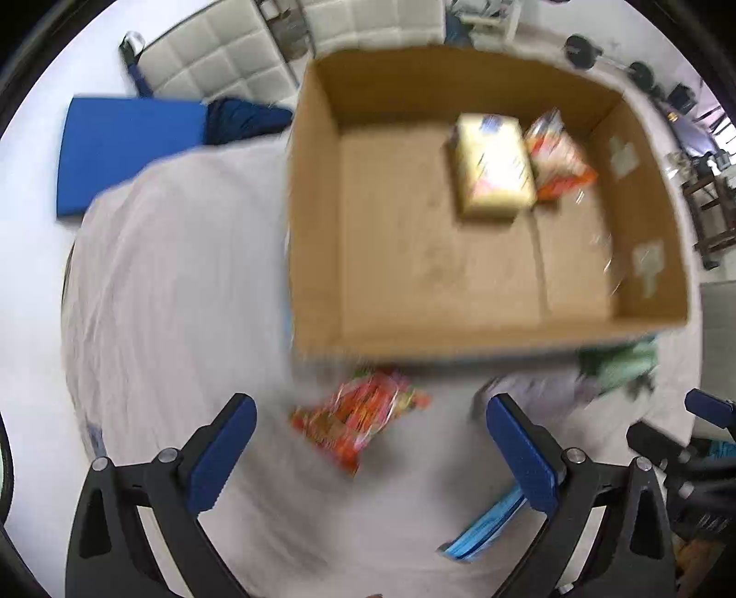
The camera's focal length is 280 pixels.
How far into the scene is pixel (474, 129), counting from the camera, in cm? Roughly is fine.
22cm
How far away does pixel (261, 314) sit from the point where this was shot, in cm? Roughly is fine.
28cm
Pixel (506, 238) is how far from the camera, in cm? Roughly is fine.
25cm
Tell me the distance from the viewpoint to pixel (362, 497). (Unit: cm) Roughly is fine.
25cm
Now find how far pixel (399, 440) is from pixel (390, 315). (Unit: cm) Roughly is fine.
12cm
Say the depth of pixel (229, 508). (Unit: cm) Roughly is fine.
27cm
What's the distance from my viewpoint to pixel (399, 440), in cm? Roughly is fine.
25cm
